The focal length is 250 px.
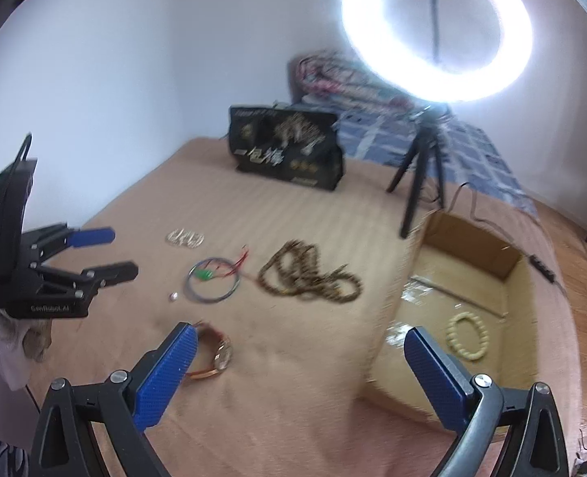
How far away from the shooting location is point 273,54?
0.842 metres

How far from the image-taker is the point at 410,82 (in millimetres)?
270

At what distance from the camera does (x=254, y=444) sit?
0.164 meters

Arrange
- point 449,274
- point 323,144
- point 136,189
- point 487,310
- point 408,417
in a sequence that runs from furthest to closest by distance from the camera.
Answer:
point 136,189, point 323,144, point 449,274, point 487,310, point 408,417

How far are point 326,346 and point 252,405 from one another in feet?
0.316

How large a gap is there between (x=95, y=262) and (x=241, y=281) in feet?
0.935

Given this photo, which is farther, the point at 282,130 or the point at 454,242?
the point at 282,130

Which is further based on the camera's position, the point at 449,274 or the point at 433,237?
the point at 433,237

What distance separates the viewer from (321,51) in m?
0.887

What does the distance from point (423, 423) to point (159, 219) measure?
49.3cm

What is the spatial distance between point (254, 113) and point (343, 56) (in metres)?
0.744

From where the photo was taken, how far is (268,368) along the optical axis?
0.731 feet

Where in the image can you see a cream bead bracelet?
[466, 336]

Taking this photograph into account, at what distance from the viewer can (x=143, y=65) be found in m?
0.419

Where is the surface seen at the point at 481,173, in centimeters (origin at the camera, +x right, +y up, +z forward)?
(57.1, 21.0, 58.9)

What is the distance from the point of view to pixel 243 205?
43.2 centimetres

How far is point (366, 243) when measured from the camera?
0.353m

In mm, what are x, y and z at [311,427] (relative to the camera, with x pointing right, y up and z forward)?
(15, -168, 176)
